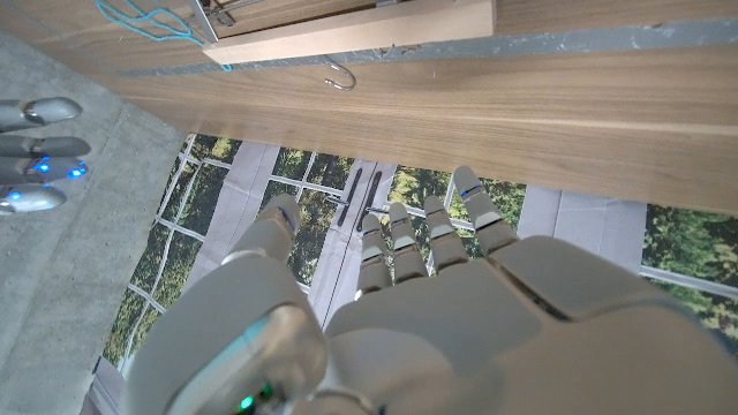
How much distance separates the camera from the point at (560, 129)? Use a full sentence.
As far as I can tell, the point at (560, 129) is 11.0 inches from the camera.

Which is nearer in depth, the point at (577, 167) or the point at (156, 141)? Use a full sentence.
Of the point at (577, 167) and the point at (156, 141), the one in front from the camera's view is the point at (577, 167).

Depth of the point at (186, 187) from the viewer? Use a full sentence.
Along the camera's viewing axis, the point at (186, 187) is 31.0 inches out.

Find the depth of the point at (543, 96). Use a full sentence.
The distance from the camera to the point at (543, 96) is 9.7 inches.

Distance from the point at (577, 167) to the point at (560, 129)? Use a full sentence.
The distance of the point at (560, 129) from the point at (577, 167) is about 3.5 inches.

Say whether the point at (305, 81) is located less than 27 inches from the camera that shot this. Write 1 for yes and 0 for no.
1

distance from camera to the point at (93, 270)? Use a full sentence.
Looking through the camera, the point at (93, 270) is about 29.9 inches away.

